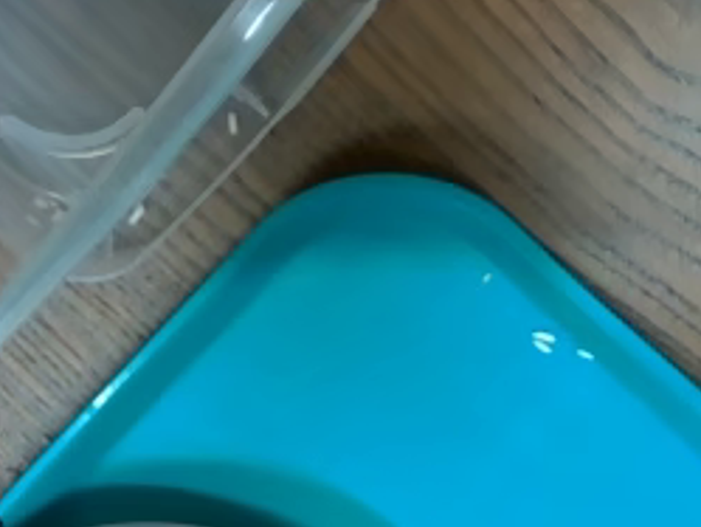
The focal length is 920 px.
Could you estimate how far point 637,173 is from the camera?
0.245 metres

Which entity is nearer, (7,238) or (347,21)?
(347,21)

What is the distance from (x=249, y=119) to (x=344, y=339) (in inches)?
2.66

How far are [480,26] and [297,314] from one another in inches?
3.75

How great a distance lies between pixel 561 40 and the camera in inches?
9.35

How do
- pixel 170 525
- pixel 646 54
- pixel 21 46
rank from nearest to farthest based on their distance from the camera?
pixel 646 54, pixel 21 46, pixel 170 525

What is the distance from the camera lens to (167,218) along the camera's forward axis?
0.867 feet

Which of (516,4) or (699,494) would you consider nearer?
(516,4)

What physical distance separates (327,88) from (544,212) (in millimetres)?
69

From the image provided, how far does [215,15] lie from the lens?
0.247m

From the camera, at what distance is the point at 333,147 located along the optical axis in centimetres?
25.4

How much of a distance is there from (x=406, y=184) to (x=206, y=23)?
0.068 metres

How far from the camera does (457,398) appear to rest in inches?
10.51

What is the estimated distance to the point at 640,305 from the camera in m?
0.255

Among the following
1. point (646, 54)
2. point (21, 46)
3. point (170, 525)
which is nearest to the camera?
point (646, 54)

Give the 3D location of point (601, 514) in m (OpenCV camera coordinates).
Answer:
(0.076, 0.076, 0.272)

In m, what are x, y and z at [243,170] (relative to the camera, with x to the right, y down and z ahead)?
(-0.029, -0.026, 0.259)

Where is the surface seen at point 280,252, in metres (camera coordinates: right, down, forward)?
(-0.019, -0.003, 0.259)

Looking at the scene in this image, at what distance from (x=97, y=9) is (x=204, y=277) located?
0.078 meters

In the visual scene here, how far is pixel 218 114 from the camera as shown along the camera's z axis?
25.2cm

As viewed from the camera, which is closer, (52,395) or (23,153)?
(23,153)

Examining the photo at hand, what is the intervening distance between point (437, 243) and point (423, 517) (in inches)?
3.41

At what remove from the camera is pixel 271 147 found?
25.6 centimetres
